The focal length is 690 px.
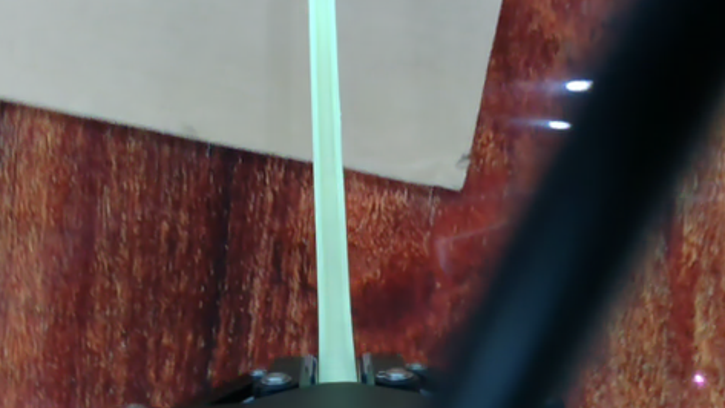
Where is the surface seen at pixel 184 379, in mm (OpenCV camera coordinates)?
(-95, 93, 368)

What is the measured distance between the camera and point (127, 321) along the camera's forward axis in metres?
0.366

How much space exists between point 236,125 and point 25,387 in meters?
0.180

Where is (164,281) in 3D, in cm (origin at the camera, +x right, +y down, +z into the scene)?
(-10.4, 4.1, 36.4)

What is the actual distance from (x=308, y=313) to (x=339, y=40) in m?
0.143

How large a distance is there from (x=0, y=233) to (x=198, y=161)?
4.38 inches

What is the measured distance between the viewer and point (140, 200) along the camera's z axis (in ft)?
1.181

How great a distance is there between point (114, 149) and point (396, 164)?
0.483 ft

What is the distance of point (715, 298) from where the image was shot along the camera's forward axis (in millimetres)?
370

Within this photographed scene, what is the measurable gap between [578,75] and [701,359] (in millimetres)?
162

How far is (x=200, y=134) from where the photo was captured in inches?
13.93

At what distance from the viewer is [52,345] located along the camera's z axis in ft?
1.201

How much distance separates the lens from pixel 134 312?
0.365 metres

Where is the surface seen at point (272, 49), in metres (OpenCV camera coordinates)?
(-0.046, -0.079, 0.351)

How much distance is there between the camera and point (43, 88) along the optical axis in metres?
0.351

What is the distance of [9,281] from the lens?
1.191ft

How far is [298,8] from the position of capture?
35.0 cm

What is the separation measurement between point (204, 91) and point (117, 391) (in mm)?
166
